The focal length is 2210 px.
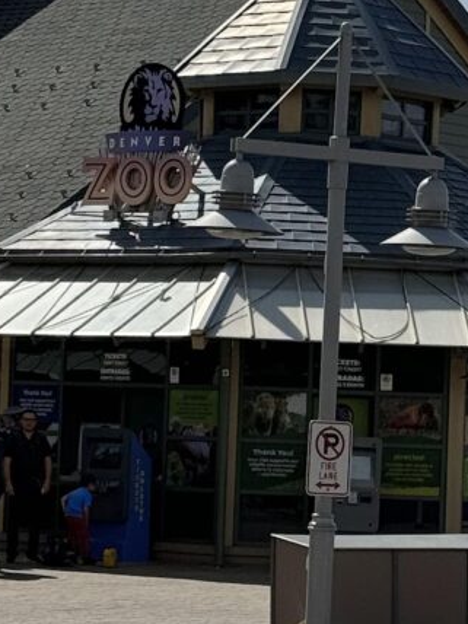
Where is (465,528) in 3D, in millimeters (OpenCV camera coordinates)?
(3017, 2818, 28713)

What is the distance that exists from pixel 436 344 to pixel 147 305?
376 cm

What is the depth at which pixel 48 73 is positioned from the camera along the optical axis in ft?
120

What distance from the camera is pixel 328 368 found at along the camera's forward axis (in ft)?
54.0

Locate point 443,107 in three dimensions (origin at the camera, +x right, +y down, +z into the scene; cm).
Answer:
(313, -306, 3302)

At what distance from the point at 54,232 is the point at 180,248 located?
2.24 m

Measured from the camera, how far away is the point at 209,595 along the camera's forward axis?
2445 cm

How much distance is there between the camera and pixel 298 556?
16.8m

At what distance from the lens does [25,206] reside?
32.0 m

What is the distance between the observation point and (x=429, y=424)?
28775 millimetres

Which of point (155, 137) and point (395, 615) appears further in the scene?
point (155, 137)

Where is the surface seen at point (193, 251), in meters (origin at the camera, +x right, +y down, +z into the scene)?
(-0.53, -0.79, 28.96)

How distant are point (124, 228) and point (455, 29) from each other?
1130 cm

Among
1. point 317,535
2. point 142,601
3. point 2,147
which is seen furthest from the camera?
point 2,147

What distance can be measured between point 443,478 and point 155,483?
12.4ft

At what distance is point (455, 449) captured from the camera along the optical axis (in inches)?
1129

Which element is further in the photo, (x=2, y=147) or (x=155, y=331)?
(x=2, y=147)

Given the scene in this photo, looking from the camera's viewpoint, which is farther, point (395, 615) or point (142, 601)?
point (142, 601)

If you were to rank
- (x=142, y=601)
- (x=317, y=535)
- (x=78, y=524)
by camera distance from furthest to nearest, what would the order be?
1. (x=78, y=524)
2. (x=142, y=601)
3. (x=317, y=535)

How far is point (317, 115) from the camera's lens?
30.9 meters

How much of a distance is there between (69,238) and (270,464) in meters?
4.37

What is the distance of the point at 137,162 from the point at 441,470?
5.75 meters

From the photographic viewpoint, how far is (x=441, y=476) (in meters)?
28.7
